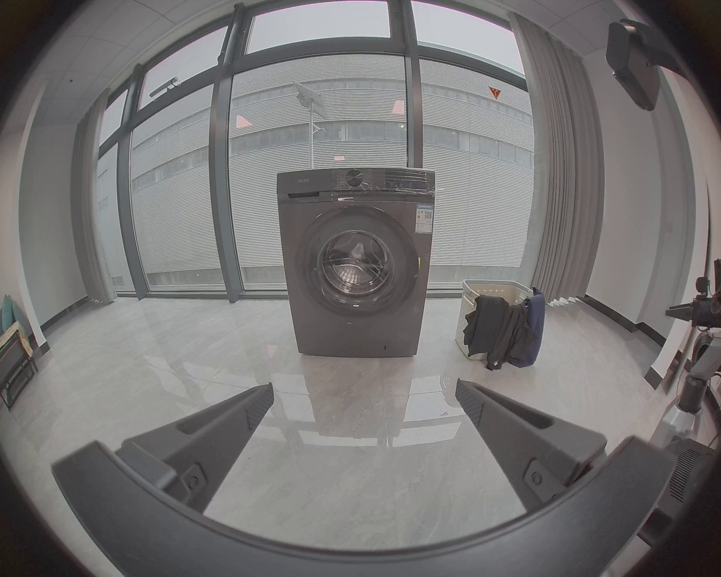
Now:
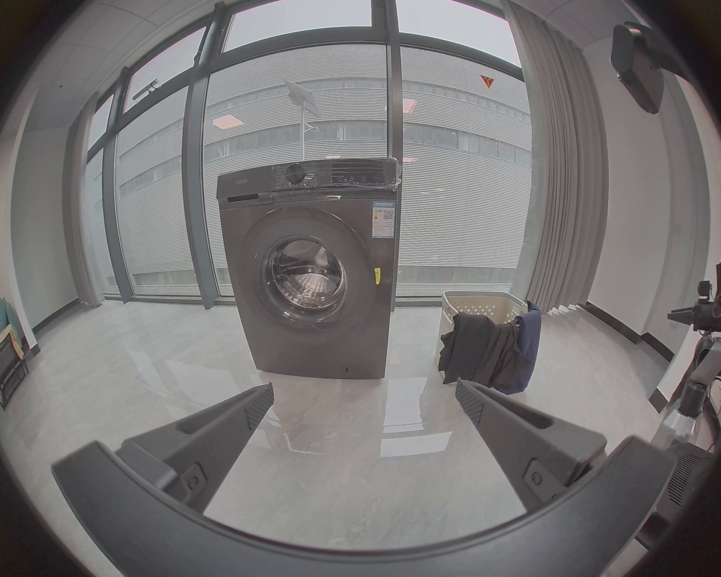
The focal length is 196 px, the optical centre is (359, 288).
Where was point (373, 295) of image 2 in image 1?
[412, 282]
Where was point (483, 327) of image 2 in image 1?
[499, 307]
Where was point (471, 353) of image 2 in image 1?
[490, 329]
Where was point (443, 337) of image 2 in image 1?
[467, 316]
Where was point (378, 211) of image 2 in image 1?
[421, 212]
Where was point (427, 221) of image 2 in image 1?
[441, 220]
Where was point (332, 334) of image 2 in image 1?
[378, 315]
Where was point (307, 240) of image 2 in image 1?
[361, 235]
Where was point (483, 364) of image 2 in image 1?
[499, 339]
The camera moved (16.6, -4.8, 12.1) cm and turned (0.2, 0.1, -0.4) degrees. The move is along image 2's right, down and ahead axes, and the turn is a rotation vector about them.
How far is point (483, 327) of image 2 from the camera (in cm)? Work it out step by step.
In image 1: (499, 307)
Lens distortion: too large to triangulate
Depth by eye ≈ 58.2 cm
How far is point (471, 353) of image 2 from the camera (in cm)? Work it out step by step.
In image 1: (490, 329)
Lens distortion: too large to triangulate
Depth by eye ≈ 60.9 cm
